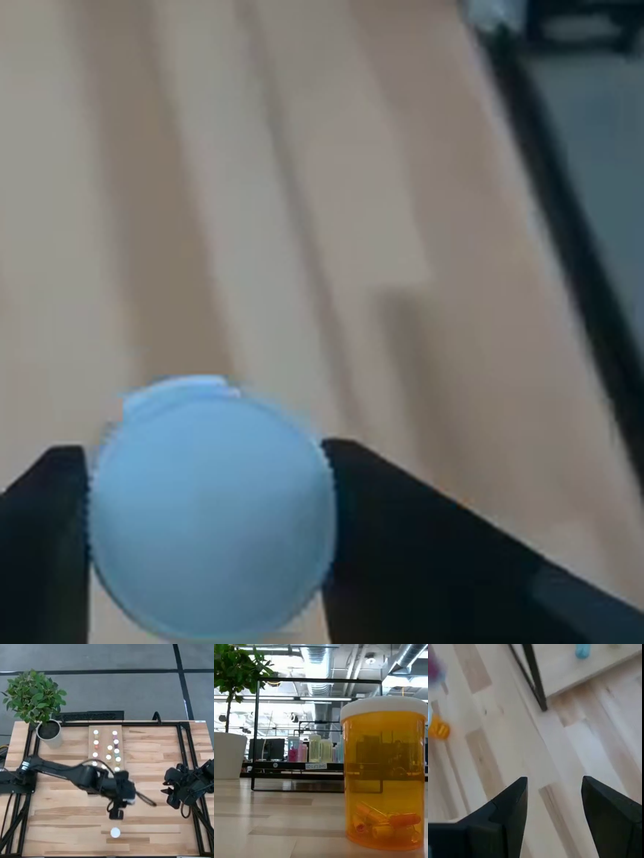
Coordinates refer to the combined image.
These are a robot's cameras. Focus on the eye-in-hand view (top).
<question>From the camera's point of view, which is nearer: the spot at (x=103, y=373) or the small bottle at (x=209, y=516)?</question>
<answer>The small bottle at (x=209, y=516), it seems.</answer>
<question>Distance of the spot at (x=33, y=443) from the lens?</question>
<answer>That's 336 mm.</answer>
<question>distance from camera to the spot at (x=390, y=132)?</question>
<answer>Estimated at 425 mm.</answer>
<question>What's the as-the-crow-flies distance from the spot at (x=390, y=132) to the small bottle at (x=209, y=516)?</question>
<answer>My estimate is 348 mm.</answer>
<question>What's the camera's distance to the spot at (x=285, y=130)?</question>
<answer>It's roughly 413 mm from the lens.</answer>
<question>what depth is the spot at (x=385, y=452) at</question>
<answer>Depth: 369 mm.</answer>
<question>How far into the scene is the spot at (x=382, y=174), counting from the camera?</question>
<answer>416 mm or so.</answer>
<question>I'd like the distance from the camera to the spot at (x=191, y=62).</question>
<answer>Maybe 415 mm.</answer>
